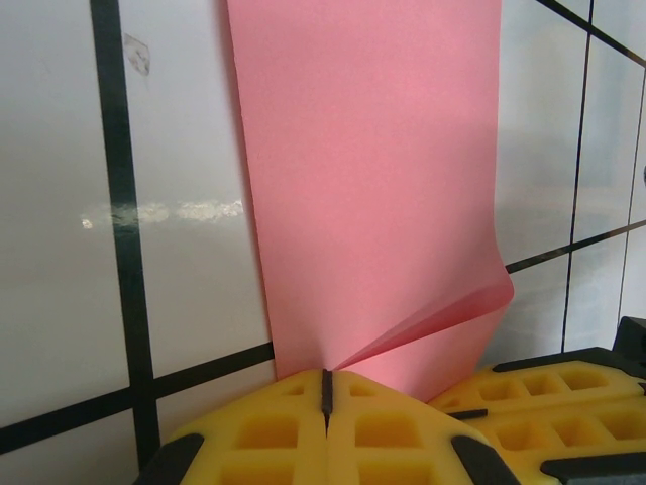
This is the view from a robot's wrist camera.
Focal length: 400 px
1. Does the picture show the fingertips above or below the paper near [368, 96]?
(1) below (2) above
(1)
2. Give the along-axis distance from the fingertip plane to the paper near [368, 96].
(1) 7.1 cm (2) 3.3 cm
(2)
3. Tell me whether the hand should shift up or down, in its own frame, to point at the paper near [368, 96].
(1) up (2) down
(1)
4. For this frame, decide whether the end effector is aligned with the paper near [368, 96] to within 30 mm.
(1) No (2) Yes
(1)
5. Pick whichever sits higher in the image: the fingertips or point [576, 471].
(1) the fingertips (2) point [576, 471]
(1)
